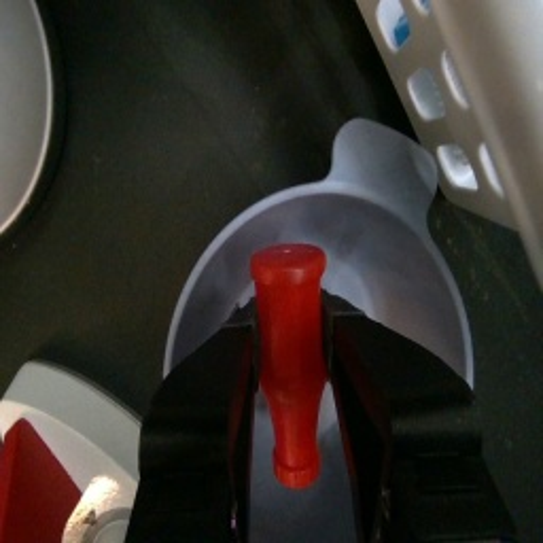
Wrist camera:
**Question:** Estimate the distance between the camera and the ketchup at [283, 359].
**Answer:** 11.7 cm

**Question:** What's the range from the camera to pixel [512, 58]?
**Answer:** 6.2 cm

